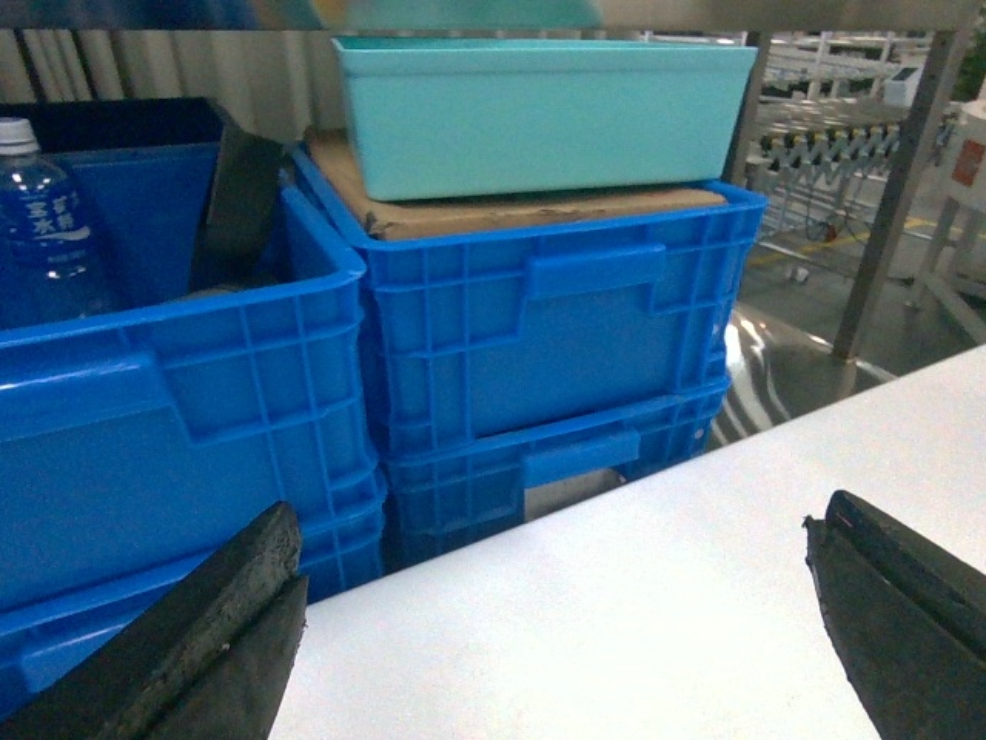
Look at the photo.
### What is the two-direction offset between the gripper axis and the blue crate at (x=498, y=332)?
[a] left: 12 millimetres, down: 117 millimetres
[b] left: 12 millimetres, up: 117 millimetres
[a]

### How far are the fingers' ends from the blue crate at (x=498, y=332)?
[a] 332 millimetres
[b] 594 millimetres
[a]

